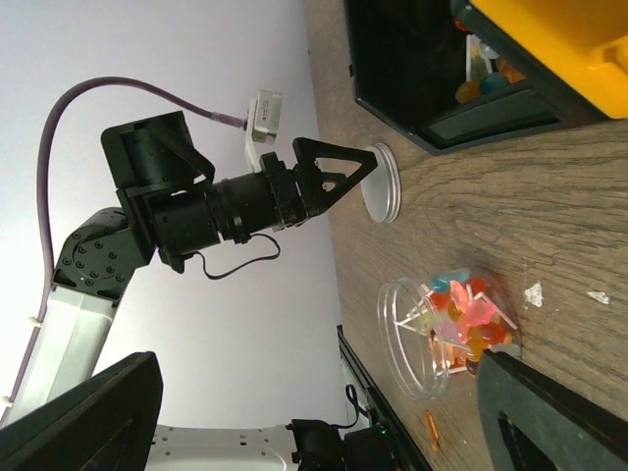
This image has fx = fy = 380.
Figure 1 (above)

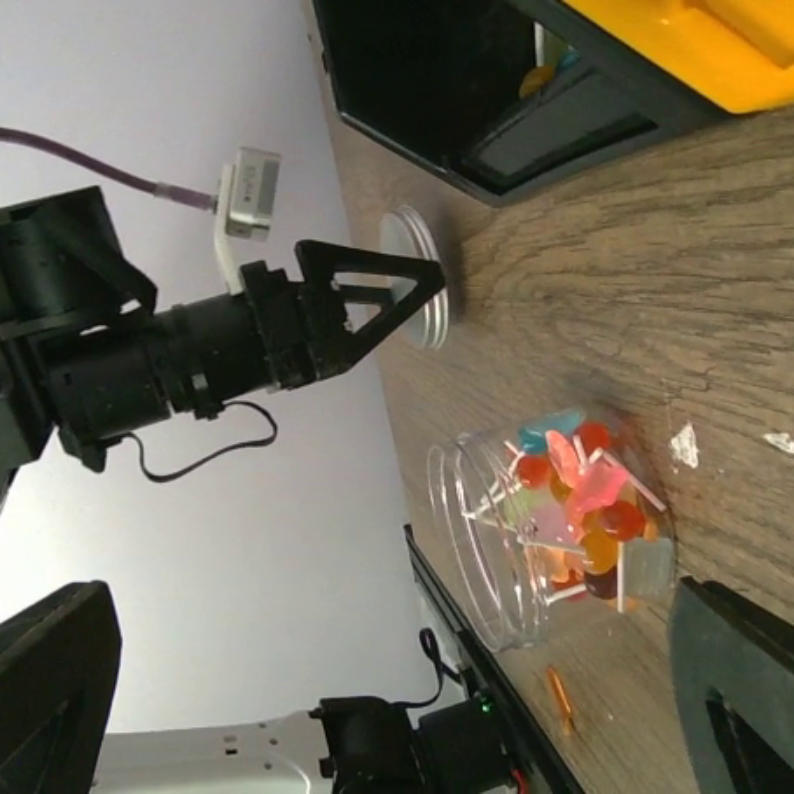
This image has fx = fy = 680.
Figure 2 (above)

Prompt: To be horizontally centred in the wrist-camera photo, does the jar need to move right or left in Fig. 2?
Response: Left

